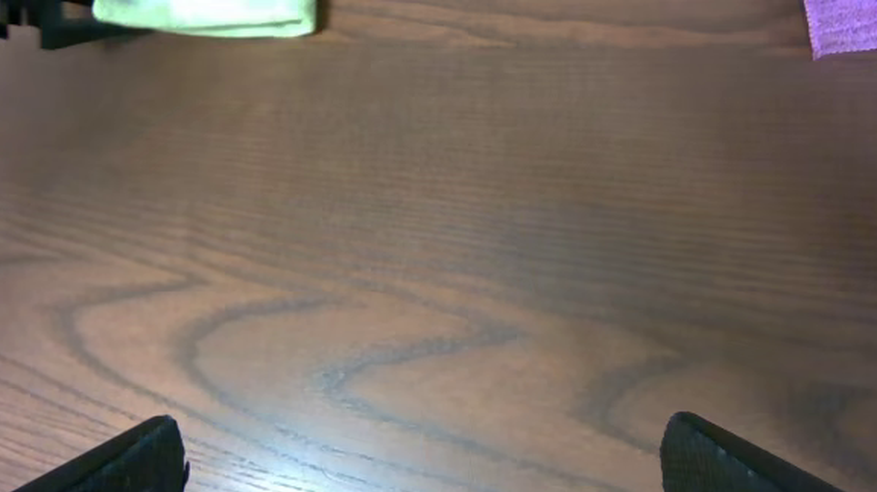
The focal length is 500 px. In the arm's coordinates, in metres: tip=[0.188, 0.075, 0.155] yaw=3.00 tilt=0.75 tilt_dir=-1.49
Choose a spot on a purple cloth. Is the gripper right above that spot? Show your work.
Purple cloth: pixel (853, 25)
Where the gripper would land: (480, 433)
Error right in the image ≈ 0.202 m
Error up in the image ≈ 0.206 m
Image right, in the arm's axes = (cos(yaw), sin(yaw)) = (cos(3.00), sin(3.00)) = (-0.990, 0.141)
Image up, in the arm's axes = (-sin(yaw), cos(yaw)) = (-0.141, -0.990)
Move = error right × image right + error up × image up = 0.202 × (-0.990, 0.141) + 0.206 × (-0.141, -0.990) = (-0.229, -0.175) m
Goal = tip + move = (0.188, 0.075) + (-0.229, -0.175) = (-0.041, -0.100) m
Distance to move = √((-0.229)² + (-0.175)²) = 0.288 m
Lined up (within 0.02 m)? 0.288 ≥ 0.02, so no
